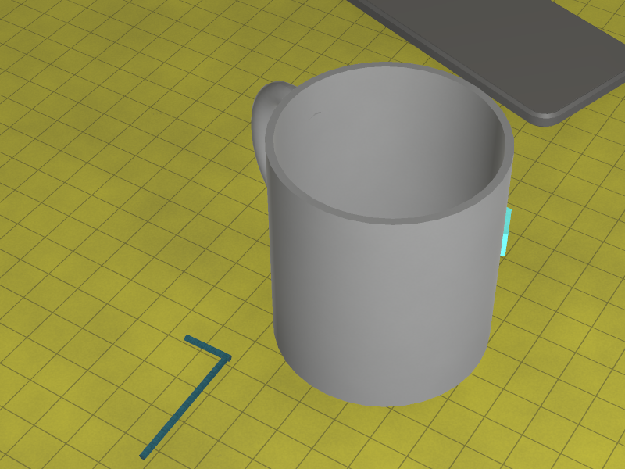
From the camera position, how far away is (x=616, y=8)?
2.263 feet

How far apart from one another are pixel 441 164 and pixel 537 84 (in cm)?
13.3

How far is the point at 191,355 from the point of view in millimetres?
523

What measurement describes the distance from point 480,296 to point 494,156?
5.2 cm

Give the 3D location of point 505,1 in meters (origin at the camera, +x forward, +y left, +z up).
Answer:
(0.680, -0.101, 0.121)

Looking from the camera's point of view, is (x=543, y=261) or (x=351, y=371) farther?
(x=543, y=261)

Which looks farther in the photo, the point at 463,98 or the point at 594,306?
the point at 594,306

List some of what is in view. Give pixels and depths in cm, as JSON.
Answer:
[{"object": "hex key", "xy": [192, 395], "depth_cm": 50.5}]

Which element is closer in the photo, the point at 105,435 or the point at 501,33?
the point at 105,435

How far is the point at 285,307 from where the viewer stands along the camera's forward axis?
0.496 meters

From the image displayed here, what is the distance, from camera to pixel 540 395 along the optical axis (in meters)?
0.508

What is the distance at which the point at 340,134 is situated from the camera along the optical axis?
514 millimetres

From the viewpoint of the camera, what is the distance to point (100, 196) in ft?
1.935

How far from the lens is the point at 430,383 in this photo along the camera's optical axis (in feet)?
1.638

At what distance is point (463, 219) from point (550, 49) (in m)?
0.236

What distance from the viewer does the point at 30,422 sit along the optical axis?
500 millimetres

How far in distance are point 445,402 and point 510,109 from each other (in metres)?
0.181

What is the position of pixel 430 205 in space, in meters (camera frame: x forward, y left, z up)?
(0.539, -0.049, 0.012)
